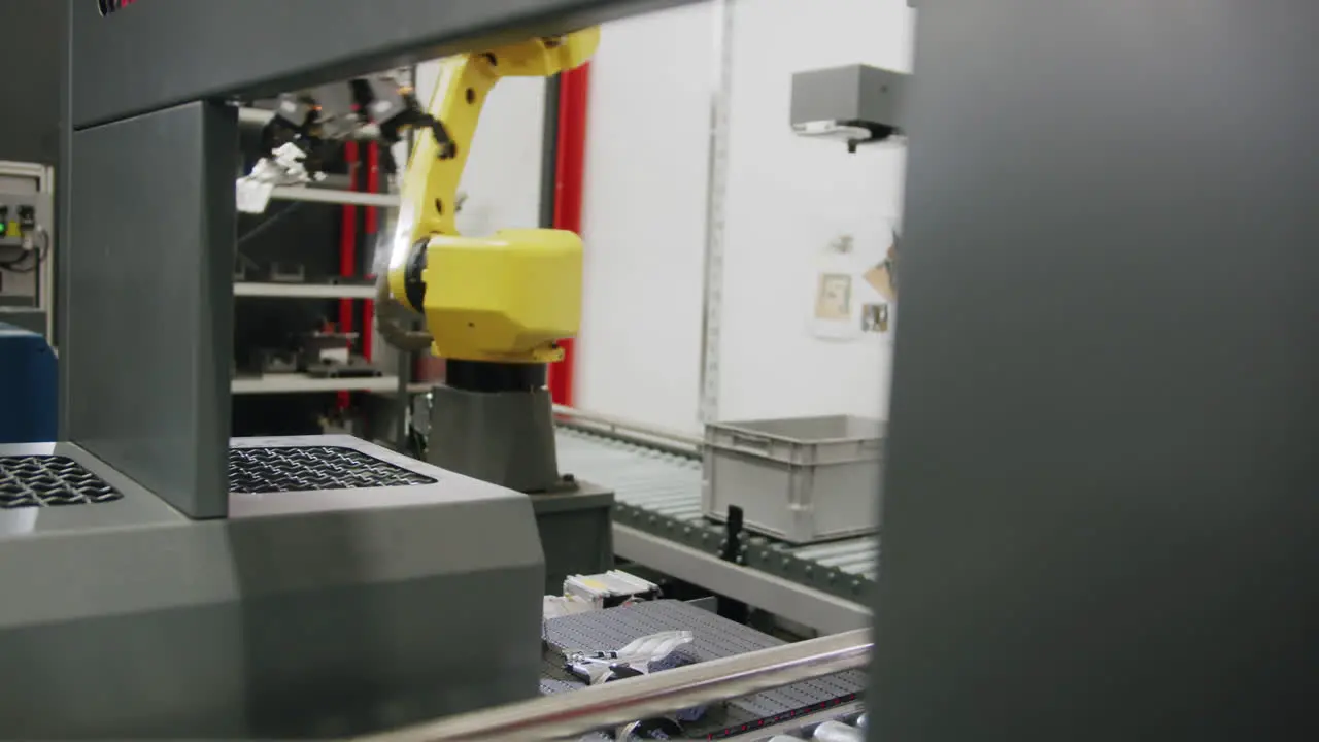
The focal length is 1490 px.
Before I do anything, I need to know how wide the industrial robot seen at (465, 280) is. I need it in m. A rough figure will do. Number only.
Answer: 0.58
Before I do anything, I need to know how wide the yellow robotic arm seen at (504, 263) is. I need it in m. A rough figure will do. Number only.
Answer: 0.48
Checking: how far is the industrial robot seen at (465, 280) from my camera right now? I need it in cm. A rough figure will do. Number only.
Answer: 386
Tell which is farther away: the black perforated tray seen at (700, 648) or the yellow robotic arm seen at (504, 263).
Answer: yellow robotic arm
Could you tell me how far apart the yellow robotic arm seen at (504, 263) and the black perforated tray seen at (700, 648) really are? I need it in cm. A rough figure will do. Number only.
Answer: 139
